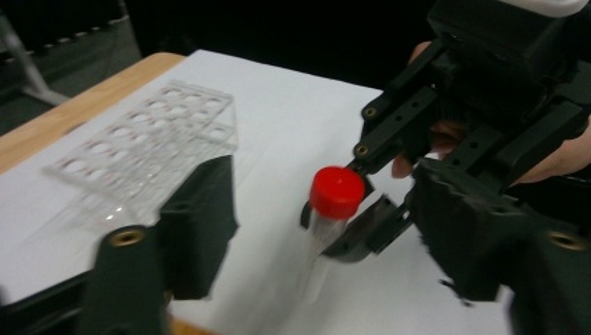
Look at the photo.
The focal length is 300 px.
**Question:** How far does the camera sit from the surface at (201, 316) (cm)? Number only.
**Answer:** 22.6

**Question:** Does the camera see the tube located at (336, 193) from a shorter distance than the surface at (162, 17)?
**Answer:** yep

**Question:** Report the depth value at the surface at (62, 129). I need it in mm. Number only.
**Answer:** 407

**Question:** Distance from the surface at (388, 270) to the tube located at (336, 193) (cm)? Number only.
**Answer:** 17.4

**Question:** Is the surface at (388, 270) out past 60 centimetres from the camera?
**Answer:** nope

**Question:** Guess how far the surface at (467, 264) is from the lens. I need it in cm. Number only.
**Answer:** 7.0

